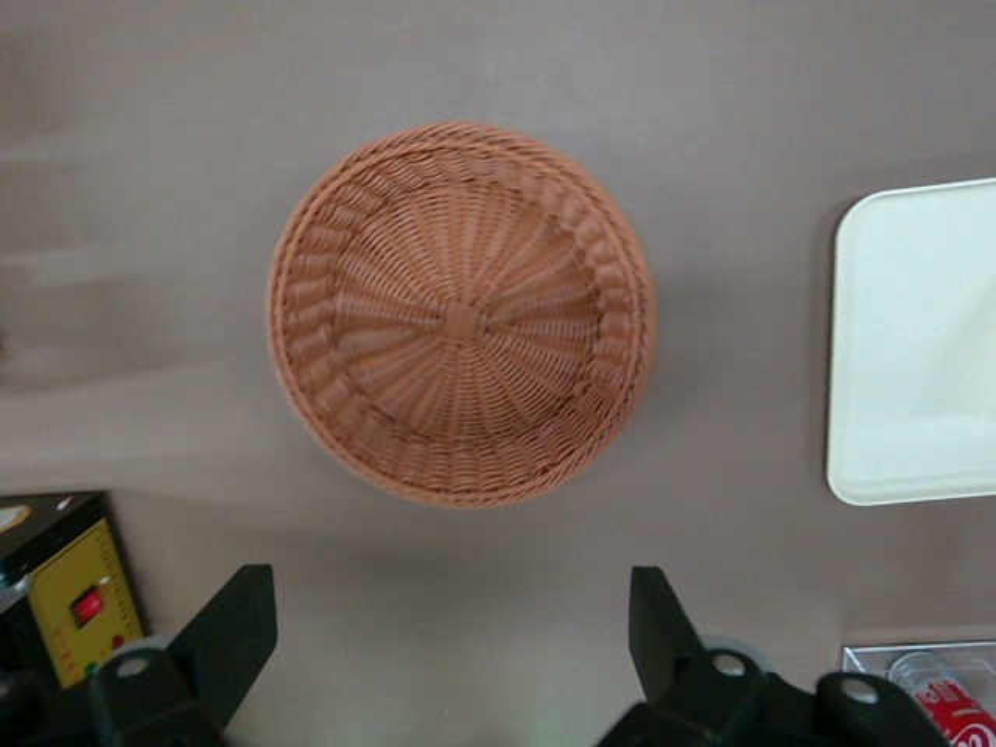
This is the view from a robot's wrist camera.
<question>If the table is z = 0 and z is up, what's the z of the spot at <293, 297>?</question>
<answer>0.046 meters</answer>
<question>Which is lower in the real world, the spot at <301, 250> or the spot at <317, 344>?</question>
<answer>The spot at <317, 344></answer>
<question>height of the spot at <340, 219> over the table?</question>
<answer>0.034 meters</answer>
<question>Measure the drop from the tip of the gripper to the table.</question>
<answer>0.357 meters</answer>
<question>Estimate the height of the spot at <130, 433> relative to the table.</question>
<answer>0.000 meters</answer>
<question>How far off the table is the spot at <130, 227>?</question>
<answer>0.000 meters</answer>
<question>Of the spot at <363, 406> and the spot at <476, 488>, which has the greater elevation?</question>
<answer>The spot at <476, 488></answer>
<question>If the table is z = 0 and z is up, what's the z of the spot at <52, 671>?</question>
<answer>0.116 meters</answer>
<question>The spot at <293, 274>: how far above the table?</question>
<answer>0.049 meters</answer>
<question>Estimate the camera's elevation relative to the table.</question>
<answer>0.496 meters</answer>
